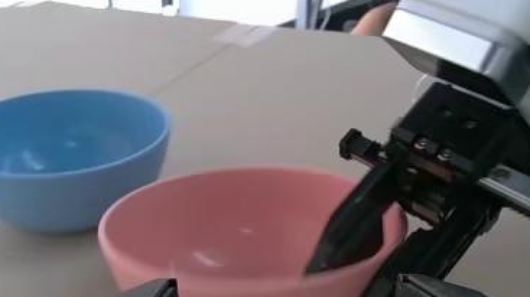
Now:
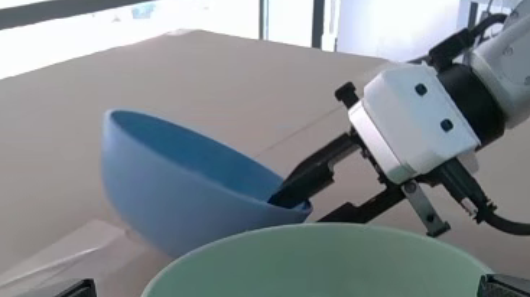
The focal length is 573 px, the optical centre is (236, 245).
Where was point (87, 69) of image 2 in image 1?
out of view
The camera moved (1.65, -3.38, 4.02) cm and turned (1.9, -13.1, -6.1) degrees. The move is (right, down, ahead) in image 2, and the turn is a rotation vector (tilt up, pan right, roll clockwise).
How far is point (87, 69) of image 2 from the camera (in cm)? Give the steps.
In image 1: out of view, so can't triangulate
Depth ≈ 79.9 cm
